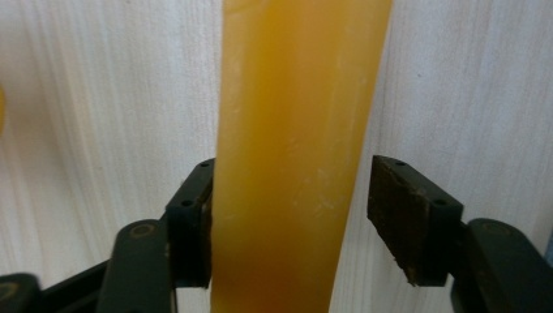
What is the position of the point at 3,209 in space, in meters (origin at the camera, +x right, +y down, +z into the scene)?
(-0.140, 0.027, 0.145)

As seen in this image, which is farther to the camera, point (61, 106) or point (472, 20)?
point (61, 106)

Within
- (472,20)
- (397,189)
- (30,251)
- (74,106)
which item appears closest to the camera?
(397,189)

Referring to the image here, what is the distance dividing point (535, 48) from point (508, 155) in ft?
0.139

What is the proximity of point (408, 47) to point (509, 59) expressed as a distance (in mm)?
39

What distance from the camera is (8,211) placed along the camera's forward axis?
0.145 m

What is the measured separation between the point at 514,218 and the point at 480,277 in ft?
0.317

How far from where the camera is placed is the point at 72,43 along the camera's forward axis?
0.118 metres

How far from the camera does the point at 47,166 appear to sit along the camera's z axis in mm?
136

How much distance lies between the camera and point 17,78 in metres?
0.125

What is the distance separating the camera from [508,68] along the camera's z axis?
0.110 meters

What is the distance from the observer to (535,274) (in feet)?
0.177

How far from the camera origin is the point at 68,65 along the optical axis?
121mm

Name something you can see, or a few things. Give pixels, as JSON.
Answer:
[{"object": "orange block", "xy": [296, 150]}]

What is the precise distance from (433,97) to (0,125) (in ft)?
0.623

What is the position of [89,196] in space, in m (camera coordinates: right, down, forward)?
(-0.093, 0.020, 0.139)

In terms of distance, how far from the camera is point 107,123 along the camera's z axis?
0.127m

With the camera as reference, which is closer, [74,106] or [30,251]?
[74,106]
